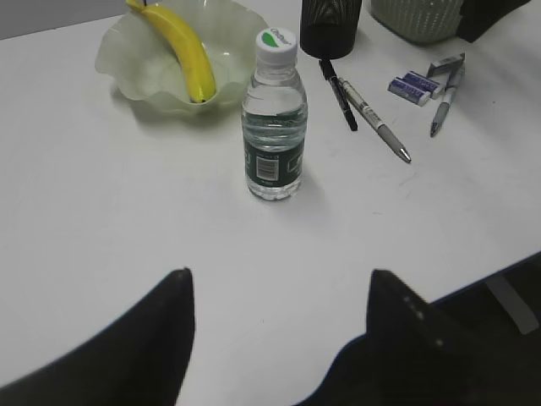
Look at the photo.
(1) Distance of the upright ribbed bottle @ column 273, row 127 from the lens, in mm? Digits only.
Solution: 347
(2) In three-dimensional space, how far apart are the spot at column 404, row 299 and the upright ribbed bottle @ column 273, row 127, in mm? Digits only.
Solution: 262
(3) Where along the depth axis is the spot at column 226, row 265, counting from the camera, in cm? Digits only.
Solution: 37.9
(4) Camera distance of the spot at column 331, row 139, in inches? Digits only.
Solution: 18.9
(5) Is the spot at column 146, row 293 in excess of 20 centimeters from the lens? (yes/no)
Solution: Yes.
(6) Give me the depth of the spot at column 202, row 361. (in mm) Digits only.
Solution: 328
